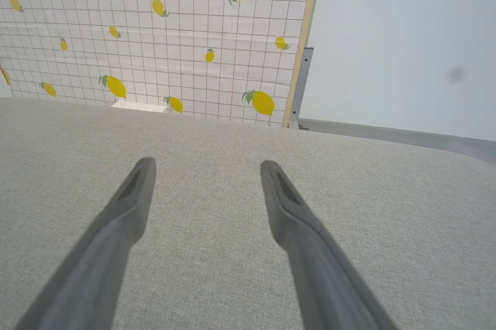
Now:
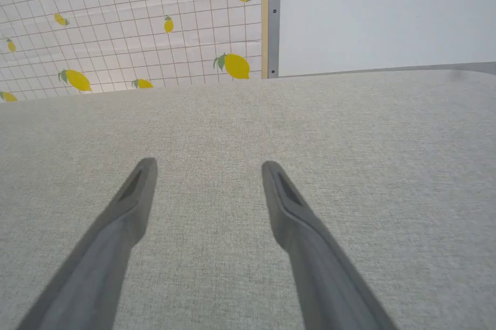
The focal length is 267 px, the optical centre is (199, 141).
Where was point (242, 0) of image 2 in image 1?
[279, 47]
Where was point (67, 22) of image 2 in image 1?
[119, 35]
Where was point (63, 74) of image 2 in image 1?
[104, 78]
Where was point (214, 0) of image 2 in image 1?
[255, 43]
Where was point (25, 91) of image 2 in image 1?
[64, 86]
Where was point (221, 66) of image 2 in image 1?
[248, 100]
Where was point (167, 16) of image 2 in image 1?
[209, 48]
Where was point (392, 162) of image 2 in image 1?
[387, 226]
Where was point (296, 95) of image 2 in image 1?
[318, 152]
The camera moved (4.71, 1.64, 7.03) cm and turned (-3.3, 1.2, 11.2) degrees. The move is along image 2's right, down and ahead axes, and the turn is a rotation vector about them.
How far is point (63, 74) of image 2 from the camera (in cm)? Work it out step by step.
Same point in image 1: (104, 78)
Lens distortion: small
Without the rotation = (104, 78) rotated by (3.3, -1.2, -11.2) degrees = (84, 82)
Parallax in x = 84 − 63 = 21 px
Pixels from centre = 84 − 199 = -115 px
Depth = (focal length × move right − pixels from centre × move ahead) / parallax = (267 × 4.71 − (-115) × 7.03) / 21 = (1257.57 − (-808.45)) / 21 = 2066.02 / 21 = 98.4 cm
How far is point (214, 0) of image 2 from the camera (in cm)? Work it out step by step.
Same point in image 1: (255, 43)
Lens distortion: small
Without the rotation = (255, 43) rotated by (3.3, -1.2, -11.2) degrees = (229, 17)
Parallax in y = 17 − 0 = 17 px
Pixels from centre = 17 − 141 = -124 px
Depth = (focal length × move down − pixels from centre × move ahead) / parallax = (267 × 1.64 − (-124) × 7.03) / 17 = (437.88 − (-871.72)) / 17 = 1309.6 / 17 = 77.0 cm
